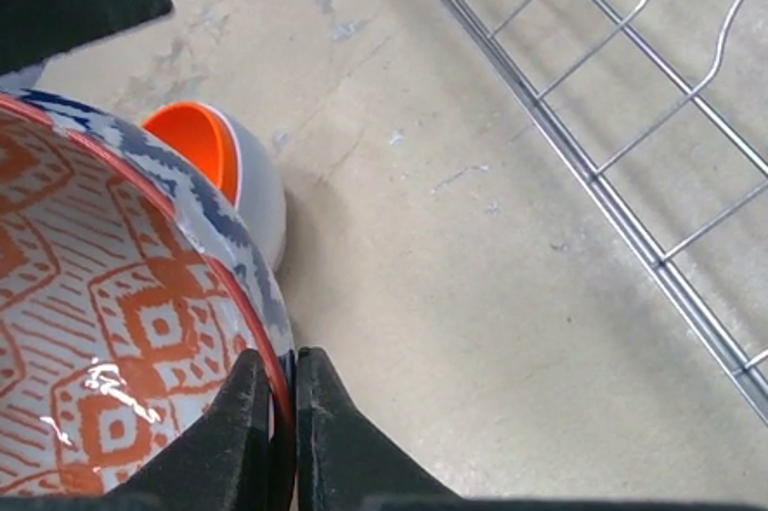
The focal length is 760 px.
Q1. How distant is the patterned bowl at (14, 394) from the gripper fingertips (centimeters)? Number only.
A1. 6.9

